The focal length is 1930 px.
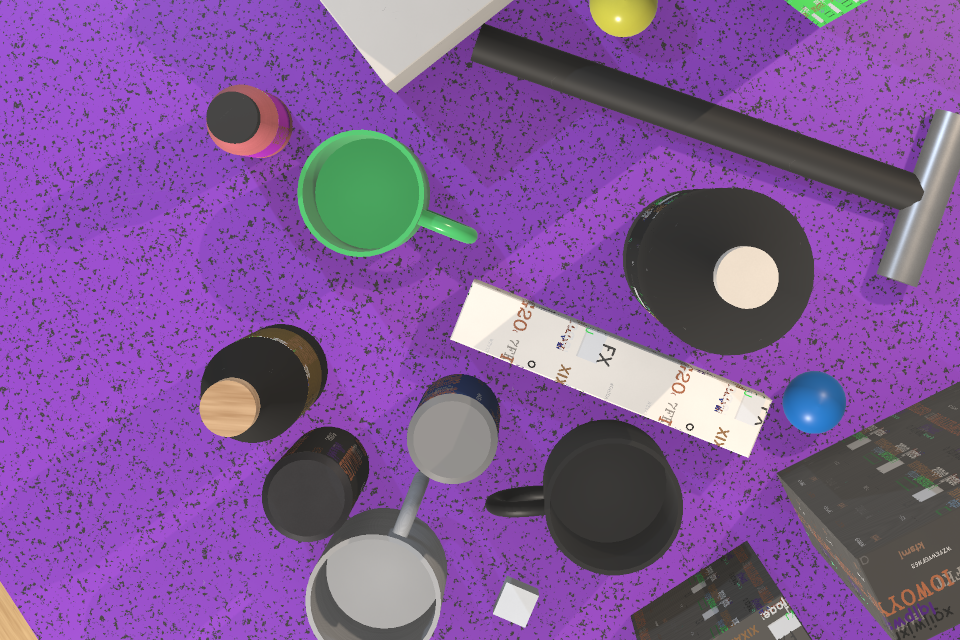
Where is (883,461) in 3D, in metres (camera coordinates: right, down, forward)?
(0.236, 0.083, 1.128)

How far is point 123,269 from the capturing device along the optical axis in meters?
1.251

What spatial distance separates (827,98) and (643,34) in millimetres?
124

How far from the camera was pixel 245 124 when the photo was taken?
1.122 meters

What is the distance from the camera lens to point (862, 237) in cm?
124.0

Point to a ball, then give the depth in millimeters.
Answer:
[814,402], 1207 millimeters

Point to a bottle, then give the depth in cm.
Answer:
(262,383), 106.6 cm

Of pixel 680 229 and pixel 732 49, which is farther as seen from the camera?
pixel 732 49

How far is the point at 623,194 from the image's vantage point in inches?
48.86

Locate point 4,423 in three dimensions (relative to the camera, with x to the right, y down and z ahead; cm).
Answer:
(-31.0, 6.7, 125.9)

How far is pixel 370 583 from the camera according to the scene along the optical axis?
1.256 metres

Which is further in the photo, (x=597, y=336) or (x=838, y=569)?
(x=597, y=336)

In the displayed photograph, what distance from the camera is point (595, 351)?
120.3cm

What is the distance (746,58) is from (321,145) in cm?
28.1

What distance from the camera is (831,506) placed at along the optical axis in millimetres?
1083

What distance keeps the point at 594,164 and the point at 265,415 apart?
29.6 centimetres

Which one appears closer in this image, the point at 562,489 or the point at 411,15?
the point at 411,15

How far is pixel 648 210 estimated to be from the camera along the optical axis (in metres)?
1.182
